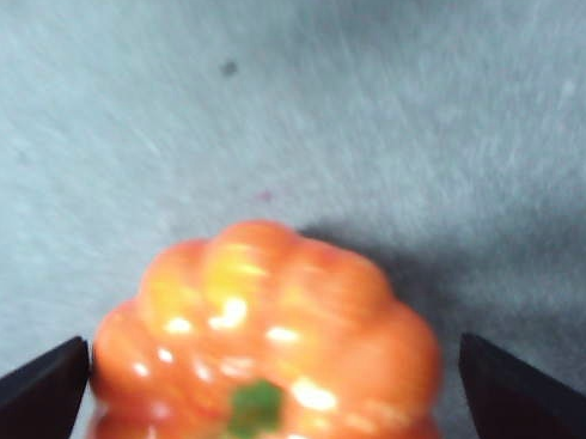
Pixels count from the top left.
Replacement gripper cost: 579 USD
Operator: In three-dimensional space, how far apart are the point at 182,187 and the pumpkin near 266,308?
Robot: 7.4cm.
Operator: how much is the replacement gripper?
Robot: 579 USD
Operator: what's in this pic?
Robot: A close, blurry view of a shiny orange toy pumpkin with a green stem on a grey surface, with dark gripper tips at both lower edges.
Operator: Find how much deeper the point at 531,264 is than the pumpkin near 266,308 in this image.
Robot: 5.6cm.
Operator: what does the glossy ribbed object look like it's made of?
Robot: It looks like shiny plastic or something with a glossy coating.
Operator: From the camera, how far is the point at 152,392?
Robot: 11.1cm.
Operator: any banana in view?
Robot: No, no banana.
